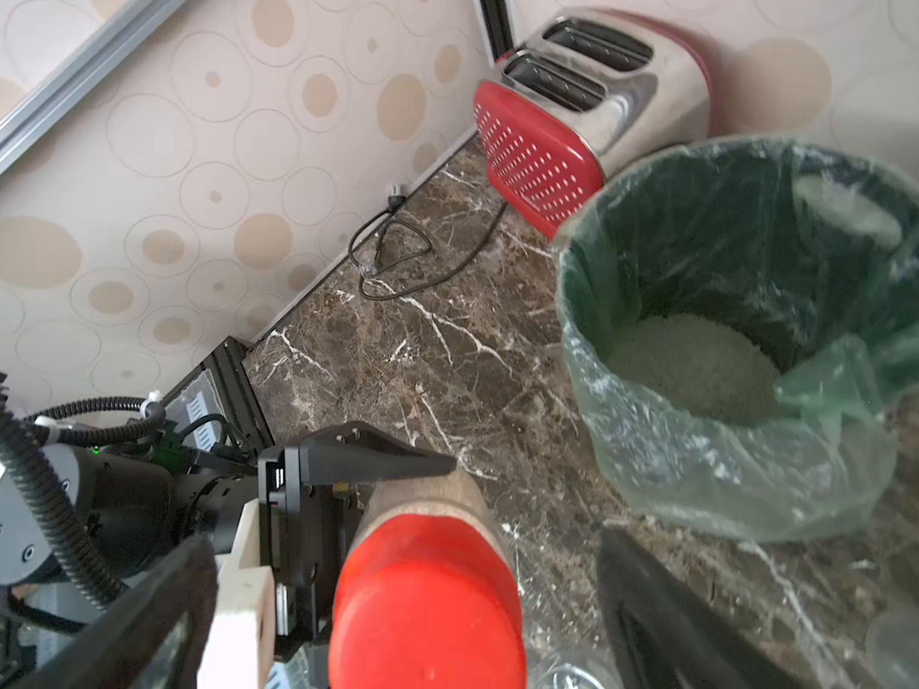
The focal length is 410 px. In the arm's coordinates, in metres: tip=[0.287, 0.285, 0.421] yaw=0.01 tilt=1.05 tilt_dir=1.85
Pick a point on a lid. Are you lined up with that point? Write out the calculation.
Lid: pixel (424, 605)
Where the gripper would land if it went straight down: (473, 562)
Offset right in the image ~ -0.014 m
Offset up in the image ~ -0.012 m
Image right, in the arm's axes = (cos(yaw), sin(yaw)) = (cos(0.01), sin(0.01)) = (1.000, 0.010)
Image up, in the arm's axes = (-sin(yaw), cos(yaw)) = (-0.010, 1.000)
Move = offset right * image right + offset up * image up = -0.014 * (1.000, 0.010) + (-0.012) * (-0.010, 1.000) = (-0.014, -0.012) m
New position = tip + move = (0.287, 0.285) + (-0.014, -0.012) = (0.273, 0.273) m
Distance to move = sqrt((-0.014)**2 + (-0.012)**2) = 0.018 m
Lined up (within 0.02 m)? 0.018 < 0.02, so yes
